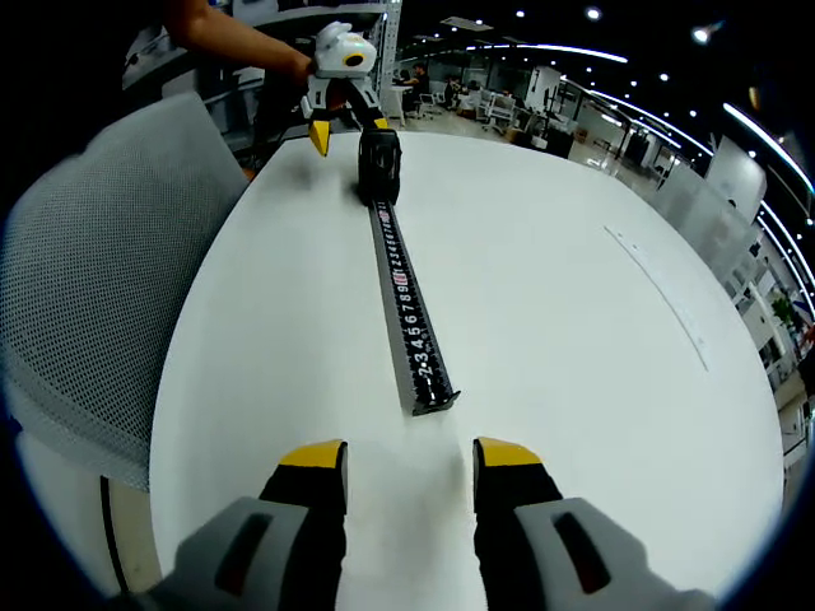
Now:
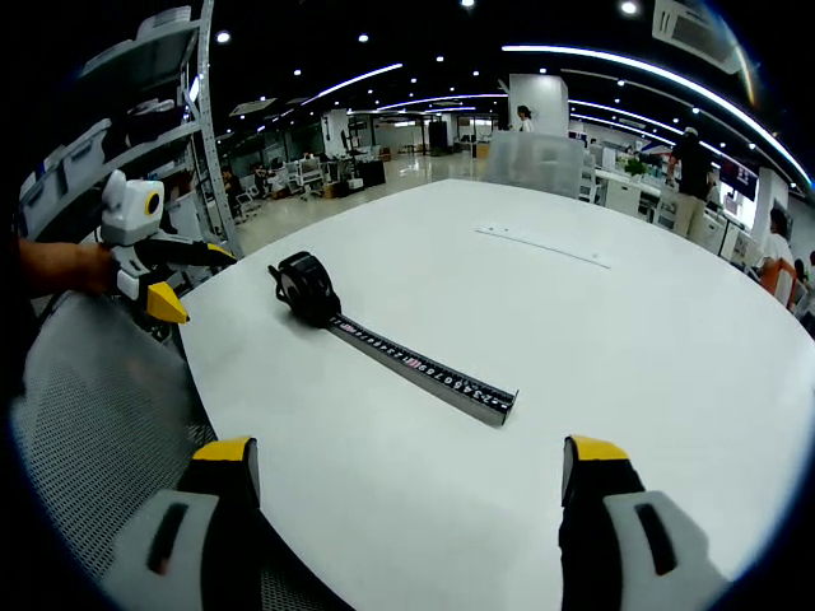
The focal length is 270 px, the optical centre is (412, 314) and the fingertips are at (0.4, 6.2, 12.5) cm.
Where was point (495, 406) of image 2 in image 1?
[423, 386]
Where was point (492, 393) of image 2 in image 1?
[435, 370]
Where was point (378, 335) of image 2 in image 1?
[402, 239]
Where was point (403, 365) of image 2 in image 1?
[388, 273]
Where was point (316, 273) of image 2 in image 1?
[384, 150]
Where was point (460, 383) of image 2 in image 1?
[418, 331]
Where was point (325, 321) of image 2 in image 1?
[369, 199]
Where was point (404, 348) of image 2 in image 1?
[409, 262]
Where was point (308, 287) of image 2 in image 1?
[370, 159]
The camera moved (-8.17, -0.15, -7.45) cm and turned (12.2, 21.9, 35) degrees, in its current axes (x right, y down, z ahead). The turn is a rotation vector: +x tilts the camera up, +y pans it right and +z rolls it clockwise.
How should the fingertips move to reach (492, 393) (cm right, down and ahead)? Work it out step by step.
Same point in image 1: (435, 370)
Lens distortion: small
With the camera's turn undone = (435, 370) rotated by (-12.2, -21.9, -35) degrees = (383, 438)
Disparity in x = 383 - 492 = -109 px
Pixels from centre = 383 - 412 = -29 px
Depth = (focal length * move right - pixels from centre * move ahead) / disparity = (270 * (-8.17) - (-29) * (-7.45)) / (-109) = (-2205.9 - 216.05) / (-109) = -2421.95 / (-109) = 22.2 cm
Right of the camera: about 7.0 cm
Down from the camera: about 7.0 cm
Offset = (right, down, depth) - fingertips = (7.0, 7.0, 22.2) - (0.4, 6.2, 12.5) = (6.6, 0.8, 9.7) cm
Is that point where the fingertips would close? no
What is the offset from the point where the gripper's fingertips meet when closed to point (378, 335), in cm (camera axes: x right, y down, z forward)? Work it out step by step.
Same point in image 1: (402, 239)
Lens distortion: small
With the camera's turn undone = (402, 239) rotated by (-12.2, -21.9, -35) degrees = (271, 344)
Disparity in x = 271 - 378 = -107 px
Pixels from centre = 271 - 412 = -141 px
Depth = (focal length * move right - pixels from centre * move ahead) / disparity = (270 * (-8.17) - (-141) * (-7.45)) / (-107) = (-2205.9 - 1050.45) / (-107) = -3256.35 / (-107) = 30.4 cm
Right of the camera = (x - centre x) * depth / focal length = (378 - 412) * 30.4 / 270 = -3.8 cm
Down from the camera = (y - centre y) * depth / focal length = (335 - 314) * 30.4 / 270 = 2.4 cm
Offset = (right, down, depth) - fingertips = (-3.8, 2.4, 30.4) - (0.4, 6.2, 12.5) = (-4.2, -3.8, 17.9) cm
Is that point where the fingertips would close? no
